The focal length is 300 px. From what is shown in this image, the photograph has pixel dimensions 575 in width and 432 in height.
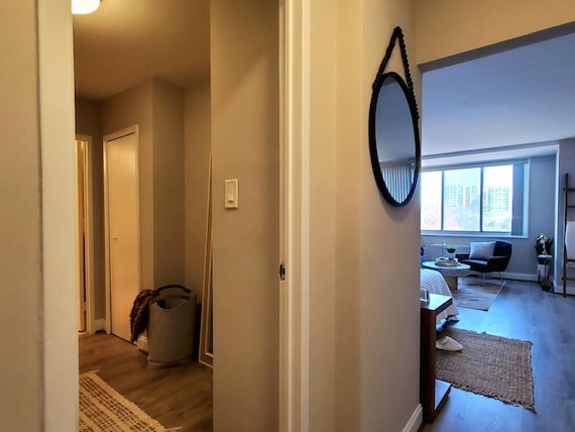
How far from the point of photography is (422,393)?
1803mm

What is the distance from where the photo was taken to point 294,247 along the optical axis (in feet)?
3.54

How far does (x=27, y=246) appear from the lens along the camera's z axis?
1.66 ft

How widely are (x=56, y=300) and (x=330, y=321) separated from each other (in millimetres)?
942

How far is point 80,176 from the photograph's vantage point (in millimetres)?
3310

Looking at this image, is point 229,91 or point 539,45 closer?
point 229,91

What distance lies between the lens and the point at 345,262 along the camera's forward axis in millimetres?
1191

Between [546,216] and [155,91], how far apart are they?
22.6 feet

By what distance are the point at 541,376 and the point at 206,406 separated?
2537 mm

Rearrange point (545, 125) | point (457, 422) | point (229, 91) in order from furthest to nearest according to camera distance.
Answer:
1. point (545, 125)
2. point (457, 422)
3. point (229, 91)

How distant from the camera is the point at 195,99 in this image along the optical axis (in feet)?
9.56

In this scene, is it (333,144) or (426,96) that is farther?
(426,96)

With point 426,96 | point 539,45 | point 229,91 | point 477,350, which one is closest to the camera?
point 229,91

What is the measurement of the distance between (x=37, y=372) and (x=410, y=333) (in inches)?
63.4

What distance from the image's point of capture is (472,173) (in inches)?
258

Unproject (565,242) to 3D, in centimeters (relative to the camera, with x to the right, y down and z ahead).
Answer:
(441, 43, 456)

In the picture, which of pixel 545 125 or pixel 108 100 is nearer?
pixel 108 100

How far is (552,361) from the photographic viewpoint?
96.8 inches

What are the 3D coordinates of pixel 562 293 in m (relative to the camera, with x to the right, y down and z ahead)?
(4.43, 1.25, 4.61)

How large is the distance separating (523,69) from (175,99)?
3.14 metres

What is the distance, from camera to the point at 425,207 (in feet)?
23.8

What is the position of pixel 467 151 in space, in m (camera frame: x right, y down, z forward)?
(3.40, -1.20, 5.55)

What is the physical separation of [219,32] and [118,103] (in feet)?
7.22
